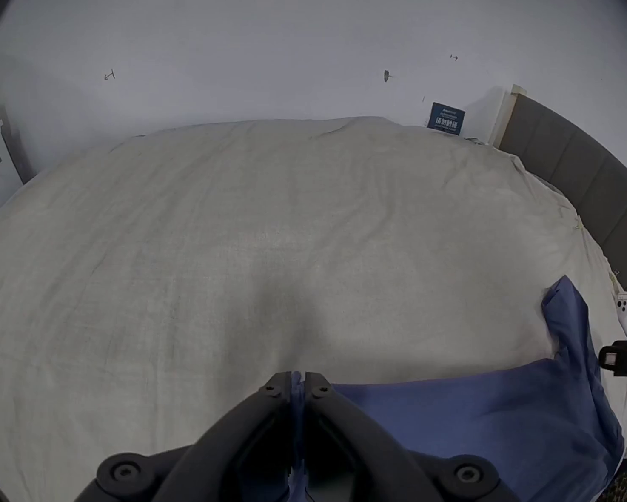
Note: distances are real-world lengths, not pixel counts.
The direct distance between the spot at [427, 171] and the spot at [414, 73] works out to 20.9 inches.
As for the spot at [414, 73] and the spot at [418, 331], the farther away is the spot at [414, 73].
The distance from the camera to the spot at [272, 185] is 15.5 inches.
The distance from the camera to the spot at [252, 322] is 8.7 inches.
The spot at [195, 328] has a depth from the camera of 8.2 inches.
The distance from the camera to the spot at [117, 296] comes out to 8.6 inches.
